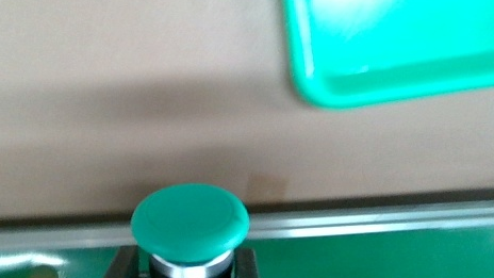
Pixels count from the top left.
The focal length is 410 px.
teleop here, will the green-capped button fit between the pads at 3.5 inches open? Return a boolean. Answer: True
